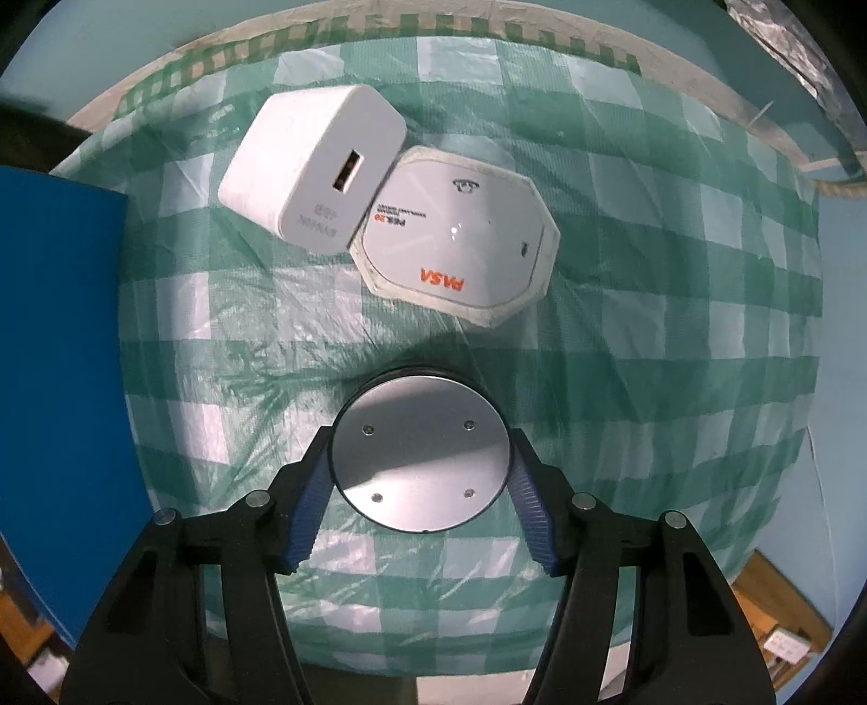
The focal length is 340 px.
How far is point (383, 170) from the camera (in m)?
0.09
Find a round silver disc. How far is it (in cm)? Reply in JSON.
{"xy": [420, 453], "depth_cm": 10.4}
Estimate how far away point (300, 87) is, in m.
0.11
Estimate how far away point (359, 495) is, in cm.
10.6
